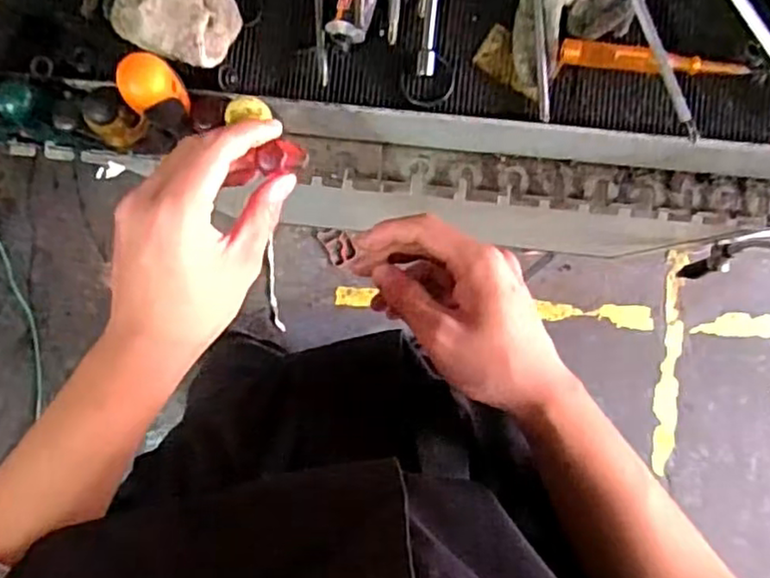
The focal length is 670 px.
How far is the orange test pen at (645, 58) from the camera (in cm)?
40.6
